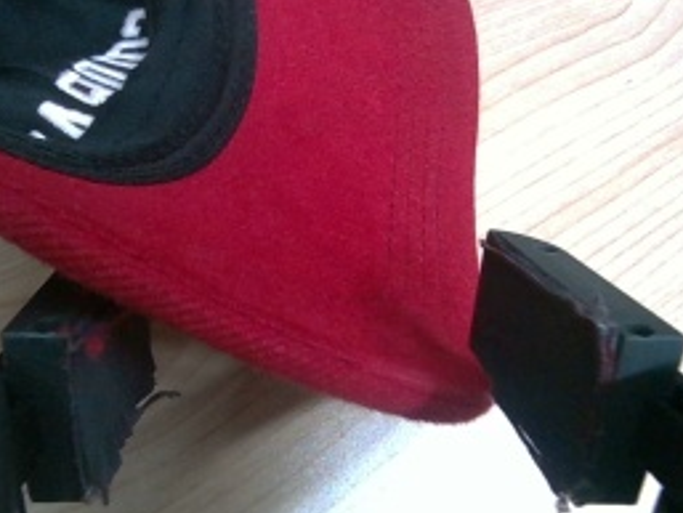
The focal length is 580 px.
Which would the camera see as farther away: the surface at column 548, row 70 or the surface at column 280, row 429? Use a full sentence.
Comparing the surface at column 280, row 429 and the surface at column 548, row 70, the more distant object is the surface at column 548, row 70.
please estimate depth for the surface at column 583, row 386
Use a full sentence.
The surface at column 583, row 386 has a depth from the camera of 3.0 in.
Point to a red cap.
column 322, row 200
